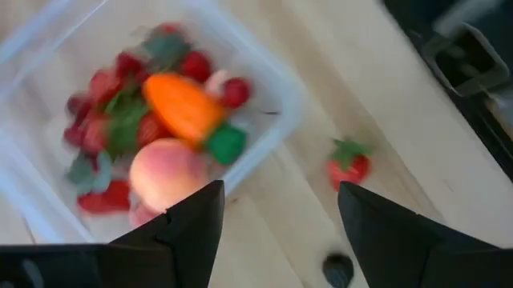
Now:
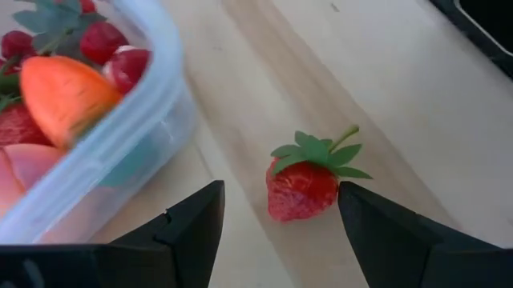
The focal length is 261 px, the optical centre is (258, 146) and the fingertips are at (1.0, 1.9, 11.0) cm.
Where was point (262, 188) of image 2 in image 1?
[317, 173]
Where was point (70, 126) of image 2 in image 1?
[200, 129]
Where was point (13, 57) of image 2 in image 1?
[130, 72]
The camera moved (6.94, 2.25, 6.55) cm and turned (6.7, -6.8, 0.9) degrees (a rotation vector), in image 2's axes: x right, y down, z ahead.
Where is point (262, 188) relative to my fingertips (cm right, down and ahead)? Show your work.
In image 1: (317, 173)
Lens distortion: small
With the camera's turn undone = (317, 173) rotated by (-6.7, 6.8, -0.9) degrees = (353, 205)
Shift in x = 353 - 262 = 91 px
Pixels from centre = 353 - 258 = 95 px
Depth = (focal length × move right - pixels from centre × move ahead) / shift = (261 × 6.94 - 95 × 6.55) / 91 = (1811.34 - 622.25) / 91 = 1189.09 / 91 = 13.1 cm
Right of the camera = (x - centre x) × depth / focal length = (262 - 258) × 13.1 / 261 = 0.2 cm
Down from the camera = (y - centre y) × depth / focal length = (188 - 146) × 13.1 / 261 = 2.1 cm
From the fingertips = (right, down, depth) - fingertips = (0.2, 2.1, 13.1) - (1.0, 1.9, 11.0) = (-0.8, 0.2, 2.1) cm
Between the fingers? no
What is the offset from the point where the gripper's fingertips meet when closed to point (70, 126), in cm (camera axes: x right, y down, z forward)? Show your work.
In image 1: (200, 129)
Lens distortion: small
With the camera's turn undone = (200, 129) rotated by (-6.7, 6.8, -0.9) degrees = (232, 160)
Shift in x = 232 - 70 = 162 px
Pixels from centre = 232 - 258 = -26 px
Depth = (focal length × move right - pixels from centre × move ahead) / shift = (261 × 6.94 - (-26) × 6.55) / 162 = (1811.34 - (-170.3)) / 162 = 1981.64 / 162 = 12.2 cm
Right of the camera ≈ -9.0 cm
Down from the camera ≈ -0.9 cm
From the fingertips = (right, down, depth) - fingertips = (-9.0, -0.9, 12.2) - (1.0, 1.9, 11.0) = (-10.0, -2.8, 1.2) cm
Between the fingers? no
